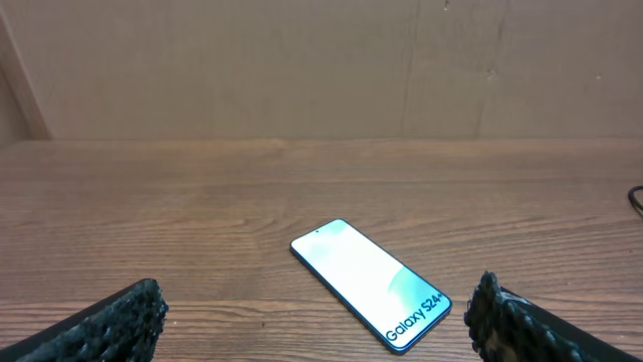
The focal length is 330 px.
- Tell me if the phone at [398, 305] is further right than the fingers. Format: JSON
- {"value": true}
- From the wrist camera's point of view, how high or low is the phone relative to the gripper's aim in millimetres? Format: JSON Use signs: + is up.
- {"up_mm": -148}
